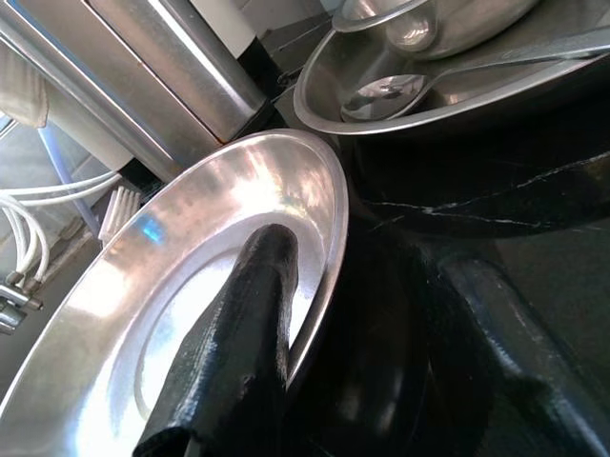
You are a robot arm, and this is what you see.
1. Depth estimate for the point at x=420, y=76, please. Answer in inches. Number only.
7.1
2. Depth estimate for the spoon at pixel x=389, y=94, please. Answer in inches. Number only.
7.2
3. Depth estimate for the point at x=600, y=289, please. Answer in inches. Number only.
3.5
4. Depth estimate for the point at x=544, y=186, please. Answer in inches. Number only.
4.6
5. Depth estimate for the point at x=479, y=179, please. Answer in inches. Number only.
5.3
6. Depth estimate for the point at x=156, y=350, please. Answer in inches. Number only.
7.4
